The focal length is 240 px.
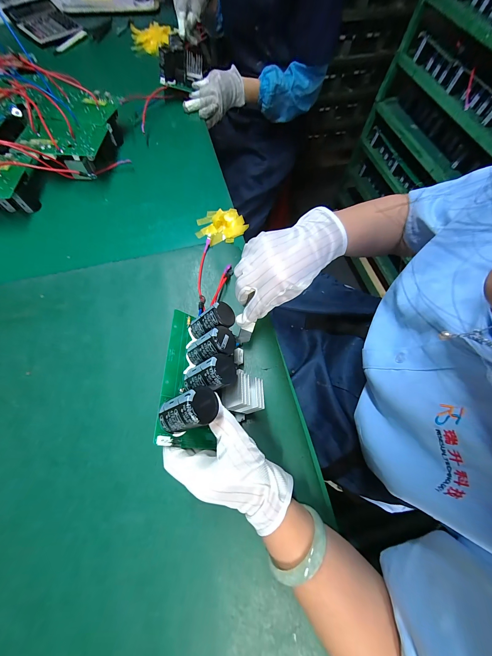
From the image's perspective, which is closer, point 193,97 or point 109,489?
point 109,489

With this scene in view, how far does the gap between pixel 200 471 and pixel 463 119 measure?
102.3cm

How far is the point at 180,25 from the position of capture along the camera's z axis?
0.58m

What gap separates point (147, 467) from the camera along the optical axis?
0.30 metres

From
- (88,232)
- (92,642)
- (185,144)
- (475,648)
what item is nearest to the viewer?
(475,648)

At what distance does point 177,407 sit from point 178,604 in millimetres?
227

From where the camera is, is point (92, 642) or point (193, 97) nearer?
point (92, 642)

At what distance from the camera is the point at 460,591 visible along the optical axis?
17.2 cm

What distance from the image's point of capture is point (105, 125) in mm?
477

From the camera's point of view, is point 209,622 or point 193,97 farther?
point 193,97

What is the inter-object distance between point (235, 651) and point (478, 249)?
0.48 m

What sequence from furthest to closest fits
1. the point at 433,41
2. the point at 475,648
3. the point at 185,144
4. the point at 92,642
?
the point at 433,41, the point at 185,144, the point at 92,642, the point at 475,648

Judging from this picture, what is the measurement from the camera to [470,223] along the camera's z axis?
0.26 m

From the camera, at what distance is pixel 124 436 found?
0.31 m

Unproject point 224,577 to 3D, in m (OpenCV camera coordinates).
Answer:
(-0.024, 0.276, 0.264)

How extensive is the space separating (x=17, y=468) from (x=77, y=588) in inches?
6.04

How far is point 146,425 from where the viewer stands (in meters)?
0.32

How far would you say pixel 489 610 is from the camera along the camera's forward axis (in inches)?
6.09

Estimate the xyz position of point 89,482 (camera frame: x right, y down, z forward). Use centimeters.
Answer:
(-19.3, 18.9, 29.3)

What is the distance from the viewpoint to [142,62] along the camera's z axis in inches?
27.78

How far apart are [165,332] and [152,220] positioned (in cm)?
24.2

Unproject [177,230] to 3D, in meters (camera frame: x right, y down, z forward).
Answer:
(-0.130, -0.184, 0.451)

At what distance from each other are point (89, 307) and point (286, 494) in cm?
38.2
